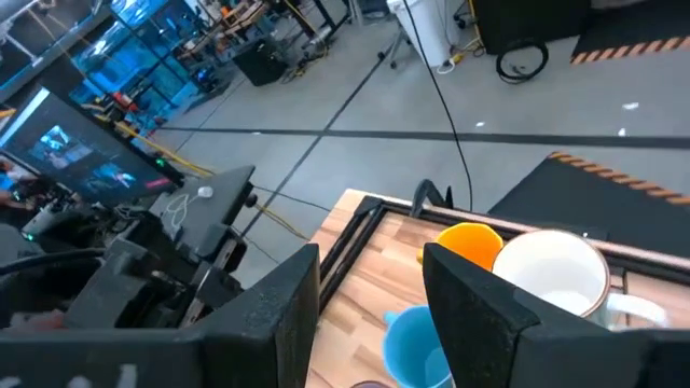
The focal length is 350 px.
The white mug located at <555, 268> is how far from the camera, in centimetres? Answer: Maybe 31.5 centimetres.
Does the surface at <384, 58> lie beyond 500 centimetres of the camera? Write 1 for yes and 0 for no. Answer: 0
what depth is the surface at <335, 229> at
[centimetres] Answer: It's roughly 94.0 centimetres from the lens.
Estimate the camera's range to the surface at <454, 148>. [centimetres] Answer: That's 220.9 centimetres.
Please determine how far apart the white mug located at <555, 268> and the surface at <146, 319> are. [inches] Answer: Best guess: 14.0 inches.
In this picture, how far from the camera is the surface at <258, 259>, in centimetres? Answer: The surface at <258, 259> sits about 262.4 centimetres away.
